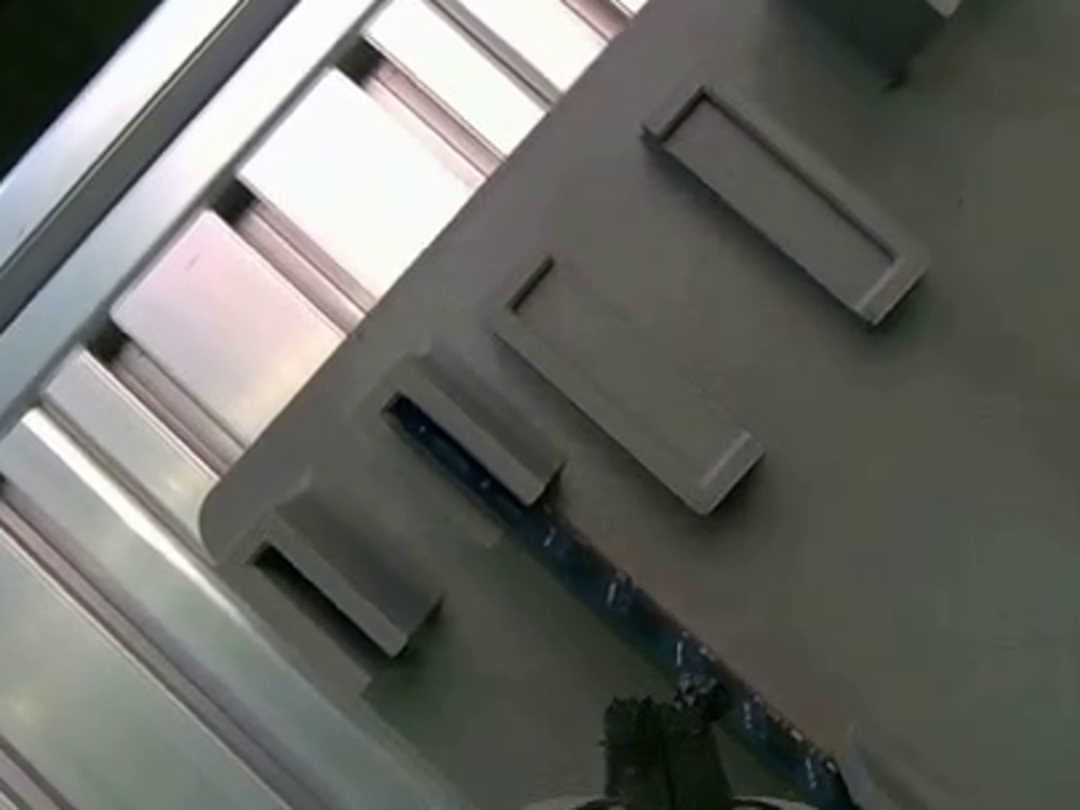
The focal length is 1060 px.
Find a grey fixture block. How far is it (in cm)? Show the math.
Pixel: (718, 137)
Edges: (674, 98), (905, 292)
Span in pixels = sqrt((905 - 674)^2 + (292 - 98)^2) = 302 px
True span ≈ 5.6 cm
Depth = focal length * true span / span in pixels = 1060 * 5.6 / 302 = 19.7 cm
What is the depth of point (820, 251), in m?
0.20
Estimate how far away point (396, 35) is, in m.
0.22
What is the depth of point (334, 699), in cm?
21.5
